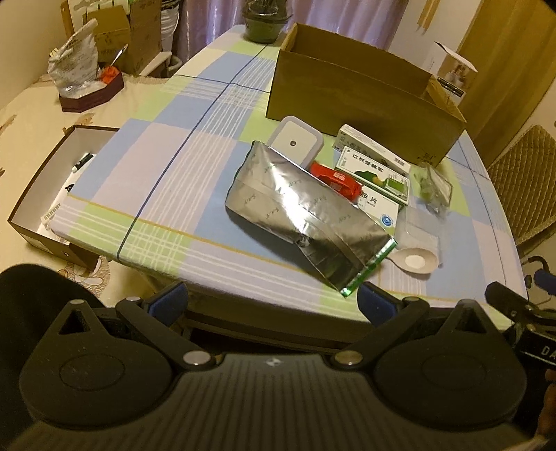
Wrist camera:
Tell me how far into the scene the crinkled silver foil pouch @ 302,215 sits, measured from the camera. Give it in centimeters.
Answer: I'd say 27.1 cm.
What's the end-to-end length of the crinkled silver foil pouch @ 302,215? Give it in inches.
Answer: That's around 7.8 in.
